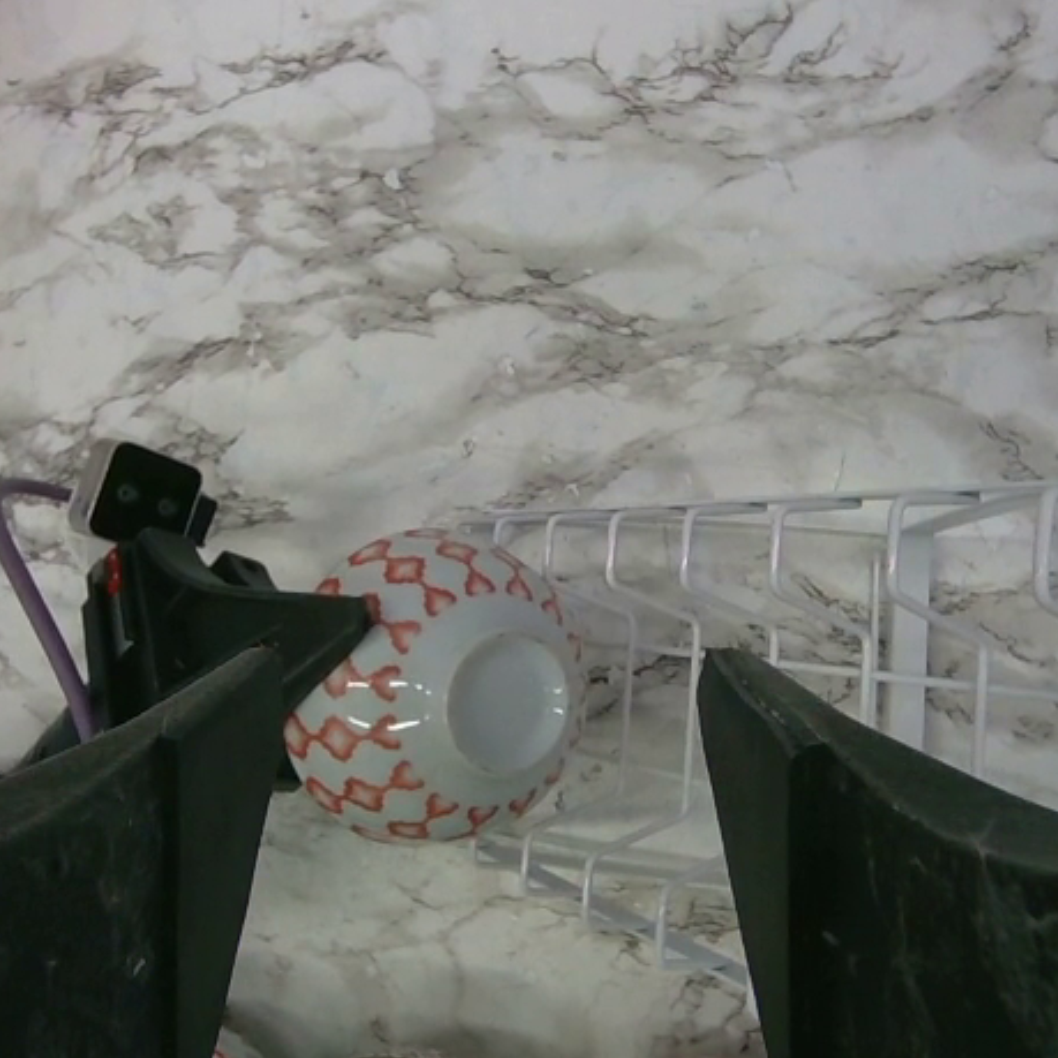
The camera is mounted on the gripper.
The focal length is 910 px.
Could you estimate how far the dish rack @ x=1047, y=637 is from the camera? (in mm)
Roughly 379 millimeters from the viewpoint.
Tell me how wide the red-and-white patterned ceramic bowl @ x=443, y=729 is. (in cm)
Maybe 8.0 centimeters.
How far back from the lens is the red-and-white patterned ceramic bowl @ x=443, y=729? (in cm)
Estimated at 28.2 centimeters.
